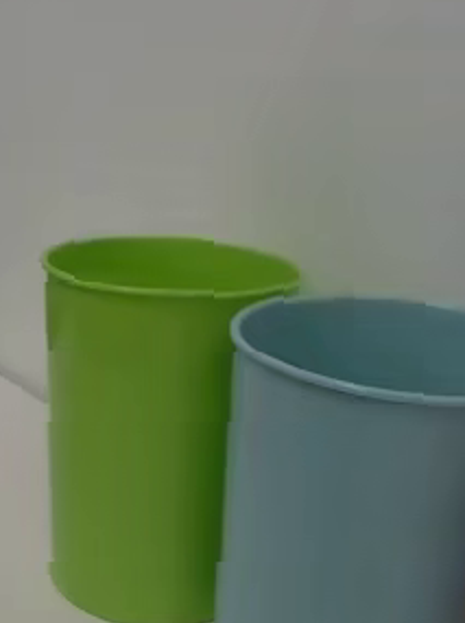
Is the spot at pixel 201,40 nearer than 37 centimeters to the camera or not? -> no
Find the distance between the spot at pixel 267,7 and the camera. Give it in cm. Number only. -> 59.5
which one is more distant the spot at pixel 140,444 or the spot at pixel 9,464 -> spot at pixel 9,464
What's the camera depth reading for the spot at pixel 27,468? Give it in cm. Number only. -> 72.9
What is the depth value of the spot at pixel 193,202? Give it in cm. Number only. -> 67.1
